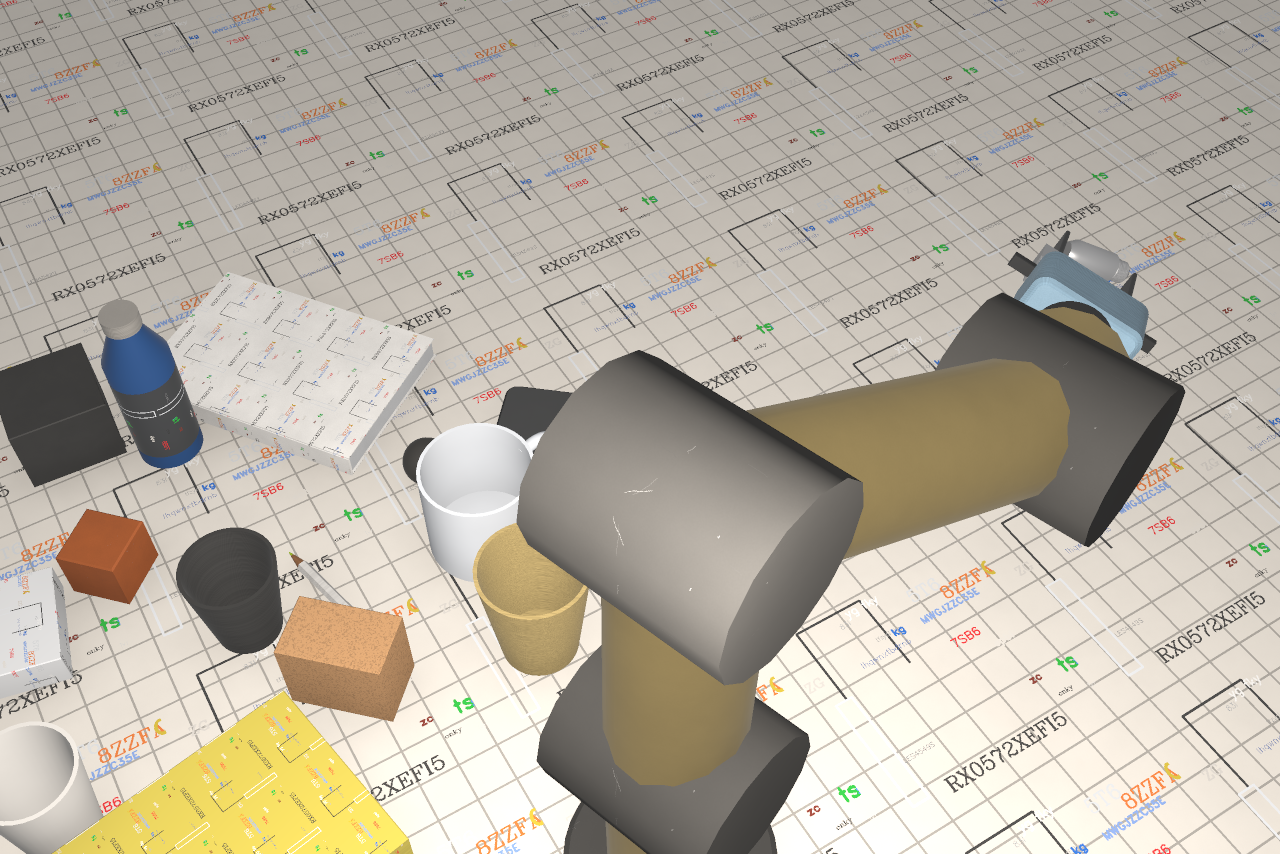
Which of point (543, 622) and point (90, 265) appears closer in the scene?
point (543, 622)

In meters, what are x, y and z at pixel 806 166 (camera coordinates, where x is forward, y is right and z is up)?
(1.433, 0.169, 0.264)

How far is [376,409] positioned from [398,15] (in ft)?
1.99

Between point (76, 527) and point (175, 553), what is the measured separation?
79 millimetres

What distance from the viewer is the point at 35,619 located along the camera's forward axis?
3.478ft

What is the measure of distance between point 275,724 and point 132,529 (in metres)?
0.22

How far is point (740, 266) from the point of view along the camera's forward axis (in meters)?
1.34

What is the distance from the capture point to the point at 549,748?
80.8 cm

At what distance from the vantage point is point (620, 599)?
0.63m

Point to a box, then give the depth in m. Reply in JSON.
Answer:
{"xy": [57, 415], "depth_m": 1.143}

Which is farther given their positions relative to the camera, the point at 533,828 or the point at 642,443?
the point at 533,828

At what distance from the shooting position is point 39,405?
115.0 cm

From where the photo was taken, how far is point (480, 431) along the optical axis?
1108 mm

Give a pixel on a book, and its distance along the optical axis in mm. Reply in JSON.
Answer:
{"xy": [296, 370], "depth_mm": 1229}

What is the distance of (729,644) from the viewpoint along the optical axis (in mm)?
597

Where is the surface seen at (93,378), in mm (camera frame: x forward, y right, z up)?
(1168, -452, 40)

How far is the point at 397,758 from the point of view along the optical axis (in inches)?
40.13

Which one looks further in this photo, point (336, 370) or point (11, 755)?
point (336, 370)

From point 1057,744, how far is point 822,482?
52.2 centimetres
